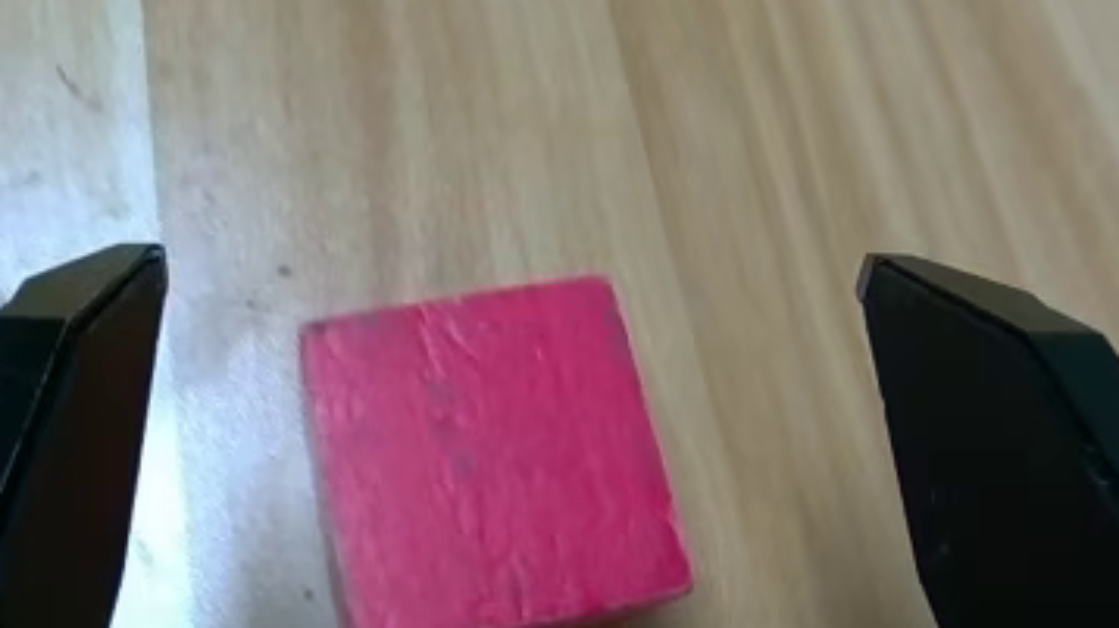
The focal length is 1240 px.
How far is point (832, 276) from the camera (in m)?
0.19
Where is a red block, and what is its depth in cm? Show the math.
Location: (495, 485)
Edges: (323, 501), (656, 444)
Size in the image = sqrt((656 - 323)**2 + (501 - 444)**2) = 338 px
True size ~ 4.1 cm
Distance = focal length * true size / size in the image = 1240 * 4.1 / 338 = 15.0 cm
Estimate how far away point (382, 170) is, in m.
0.19
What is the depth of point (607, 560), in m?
0.14
